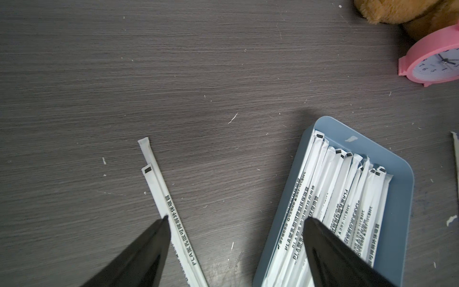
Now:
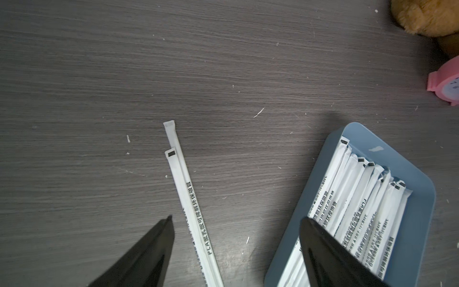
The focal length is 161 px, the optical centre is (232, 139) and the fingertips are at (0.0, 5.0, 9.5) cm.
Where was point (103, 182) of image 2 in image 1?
[82, 207]
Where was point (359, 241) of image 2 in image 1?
[344, 232]
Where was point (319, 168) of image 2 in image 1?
[297, 165]
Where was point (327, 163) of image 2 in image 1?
[302, 159]
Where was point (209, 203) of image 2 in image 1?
[190, 214]
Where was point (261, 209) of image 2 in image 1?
[244, 213]
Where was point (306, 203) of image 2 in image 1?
[287, 201]
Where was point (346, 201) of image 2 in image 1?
[327, 194]
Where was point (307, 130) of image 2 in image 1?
[283, 129]
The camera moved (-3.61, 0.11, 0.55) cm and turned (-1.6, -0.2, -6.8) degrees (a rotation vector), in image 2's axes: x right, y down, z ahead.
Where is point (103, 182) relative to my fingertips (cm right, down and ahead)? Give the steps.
In image 1: (82, 207)
Lens distortion: small
Without the rotation = (82, 207) rotated by (1.6, 0.2, 6.8) degrees = (78, 184)
Parallax in x = 78 - 103 = -25 px
Pixels from centre = 78 - 232 = -154 px
Depth = (focal length · move right - pixels from centre · move ahead) / parallax = (161 · (-3.61) - (-154) · 0.55) / (-25) = (-581.21 - (-84.7)) / (-25) = -496.51 / (-25) = 19.9 cm
Right of the camera ≈ -16.1 cm
Down from the camera ≈ 5.1 cm
From the fingertips = (right, down, depth) - fingertips = (-16.1, 5.1, 19.9) - (0.0, 5.0, 9.5) = (-16.1, 0.1, 10.4) cm
Would closing now pinch that exact spot? no
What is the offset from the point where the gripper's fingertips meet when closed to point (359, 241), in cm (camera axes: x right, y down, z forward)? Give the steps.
In image 1: (344, 232)
Lens distortion: small
Without the rotation = (344, 232) rotated by (1.6, 0.2, 6.8) degrees = (332, 239)
Parallax in x = 332 - 359 = -27 px
Pixels from centre = 332 - 232 = 100 px
Depth = (focal length · move right - pixels from centre · move ahead) / parallax = (161 · (-3.61) - 100 · 0.55) / (-27) = (-581.21 - 55) / (-27) = -636.21 / (-27) = 23.6 cm
Right of the camera ≈ 18.7 cm
Down from the camera ≈ 14.1 cm
From the fingertips = (right, down, depth) - fingertips = (18.7, 14.1, 23.6) - (0.0, 5.0, 9.5) = (18.7, 9.1, 14.1) cm
Would closing now pinch that exact spot? no
